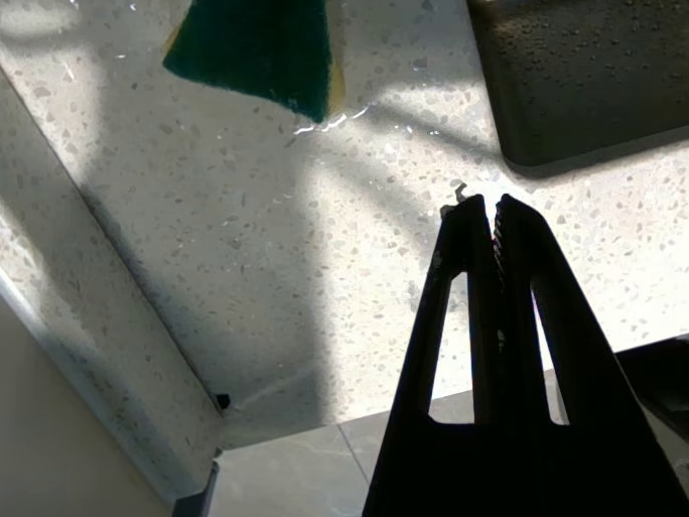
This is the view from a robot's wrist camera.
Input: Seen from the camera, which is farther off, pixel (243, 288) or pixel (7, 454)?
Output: pixel (243, 288)
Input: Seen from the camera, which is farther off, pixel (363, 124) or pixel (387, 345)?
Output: pixel (387, 345)
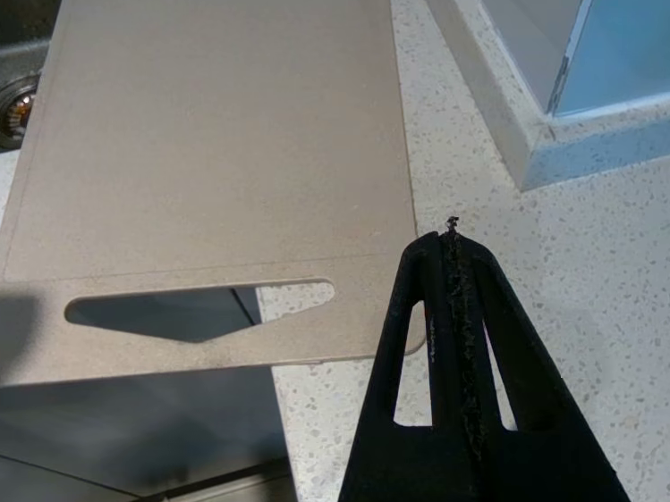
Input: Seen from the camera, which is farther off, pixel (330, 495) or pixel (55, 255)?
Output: pixel (55, 255)
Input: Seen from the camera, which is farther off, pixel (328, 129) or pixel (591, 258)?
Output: pixel (328, 129)
